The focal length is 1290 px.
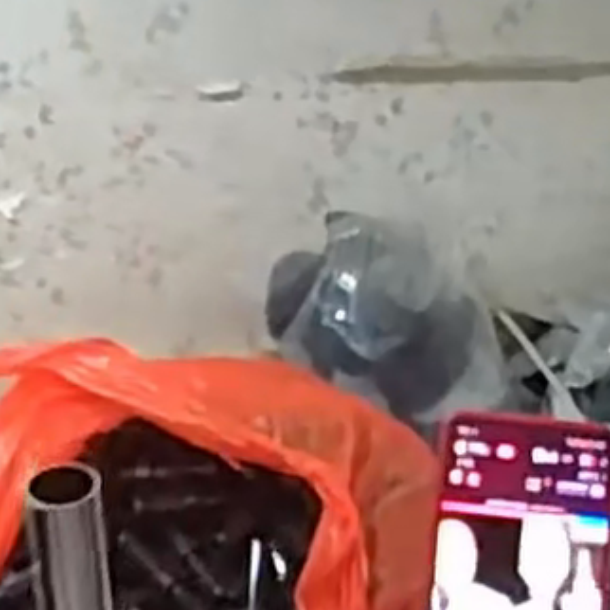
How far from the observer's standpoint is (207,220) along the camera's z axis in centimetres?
86.7

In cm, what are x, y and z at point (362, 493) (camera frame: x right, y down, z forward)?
(2.9, 9.5, 64.9)

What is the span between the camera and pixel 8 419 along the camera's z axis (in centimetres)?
66.2

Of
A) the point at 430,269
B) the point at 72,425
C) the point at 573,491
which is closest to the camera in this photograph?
the point at 573,491

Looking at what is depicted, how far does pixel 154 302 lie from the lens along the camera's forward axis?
2.911 ft

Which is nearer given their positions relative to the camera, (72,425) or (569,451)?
(569,451)

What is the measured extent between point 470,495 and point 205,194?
37.4cm

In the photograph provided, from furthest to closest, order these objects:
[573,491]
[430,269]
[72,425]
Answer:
1. [430,269]
2. [72,425]
3. [573,491]

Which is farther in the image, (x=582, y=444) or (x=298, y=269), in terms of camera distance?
(x=298, y=269)

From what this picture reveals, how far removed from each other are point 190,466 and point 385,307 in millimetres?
165

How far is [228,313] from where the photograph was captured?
2.962ft

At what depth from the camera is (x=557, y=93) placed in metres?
0.880

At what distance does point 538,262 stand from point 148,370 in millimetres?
371

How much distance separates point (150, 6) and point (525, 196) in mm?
295

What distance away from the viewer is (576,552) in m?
0.538

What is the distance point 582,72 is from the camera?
873 millimetres

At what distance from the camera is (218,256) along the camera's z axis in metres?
0.880

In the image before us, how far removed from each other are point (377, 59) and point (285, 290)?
0.538 ft

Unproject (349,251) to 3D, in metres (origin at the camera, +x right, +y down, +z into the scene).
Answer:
(0.028, -0.034, 0.814)

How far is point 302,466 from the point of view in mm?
620

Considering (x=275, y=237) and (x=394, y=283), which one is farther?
(x=275, y=237)

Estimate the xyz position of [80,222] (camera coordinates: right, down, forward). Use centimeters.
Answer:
(-14.4, -5.3, 84.8)

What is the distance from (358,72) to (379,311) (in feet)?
0.532
